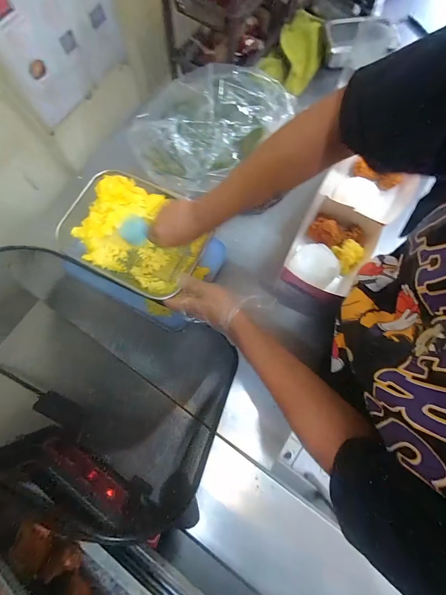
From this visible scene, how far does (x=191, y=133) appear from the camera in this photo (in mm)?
548

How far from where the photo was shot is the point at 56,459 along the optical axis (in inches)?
17.67

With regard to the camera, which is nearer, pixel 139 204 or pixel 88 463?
pixel 88 463

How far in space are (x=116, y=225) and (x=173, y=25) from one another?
46.3cm

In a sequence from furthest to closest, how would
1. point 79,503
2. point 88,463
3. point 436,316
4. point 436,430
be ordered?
1. point 88,463
2. point 79,503
3. point 436,316
4. point 436,430

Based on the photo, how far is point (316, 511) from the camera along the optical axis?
0.52 meters

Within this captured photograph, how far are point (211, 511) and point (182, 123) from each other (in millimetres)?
728

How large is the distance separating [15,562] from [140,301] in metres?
0.39

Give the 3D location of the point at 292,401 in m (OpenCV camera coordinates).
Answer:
(0.084, 0.129, 0.366)

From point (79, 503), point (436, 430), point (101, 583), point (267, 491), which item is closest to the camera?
point (436, 430)

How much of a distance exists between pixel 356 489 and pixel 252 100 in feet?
2.15

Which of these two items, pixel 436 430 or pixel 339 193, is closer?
pixel 436 430

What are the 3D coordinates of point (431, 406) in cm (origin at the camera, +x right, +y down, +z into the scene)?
(16.0, 8.4, 23.5)

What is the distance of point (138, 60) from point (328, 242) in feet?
3.04

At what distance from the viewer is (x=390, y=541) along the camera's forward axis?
279 mm

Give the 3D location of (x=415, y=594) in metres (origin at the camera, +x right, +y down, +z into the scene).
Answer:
(0.154, 0.240, 0.251)

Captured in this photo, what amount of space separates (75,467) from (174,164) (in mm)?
564

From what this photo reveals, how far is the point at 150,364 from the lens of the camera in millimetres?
539

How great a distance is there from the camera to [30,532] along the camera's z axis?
0.37 m

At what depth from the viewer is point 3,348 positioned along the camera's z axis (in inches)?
21.27

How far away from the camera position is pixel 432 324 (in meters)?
0.28

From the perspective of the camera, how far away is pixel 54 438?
475mm

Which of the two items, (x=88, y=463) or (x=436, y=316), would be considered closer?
(x=436, y=316)
